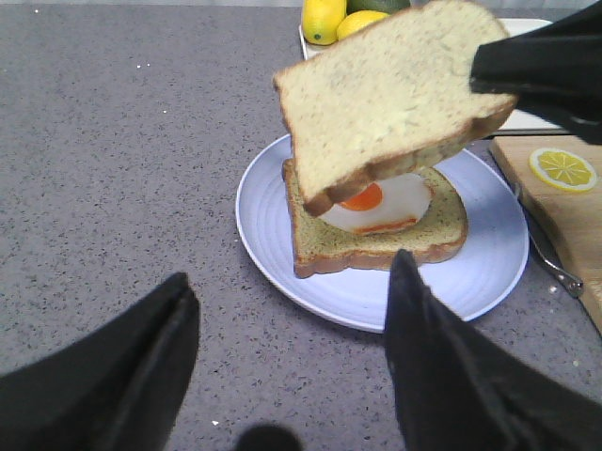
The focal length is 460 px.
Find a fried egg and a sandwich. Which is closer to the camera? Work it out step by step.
Fried egg: at (396, 202), depth ~ 36.2 cm
Sandwich: at (381, 107), depth ~ 27.5 cm
Depths: 27.5 < 36.2
Closer: sandwich
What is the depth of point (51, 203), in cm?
39.2
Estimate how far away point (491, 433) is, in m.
0.069
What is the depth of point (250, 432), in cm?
26.8
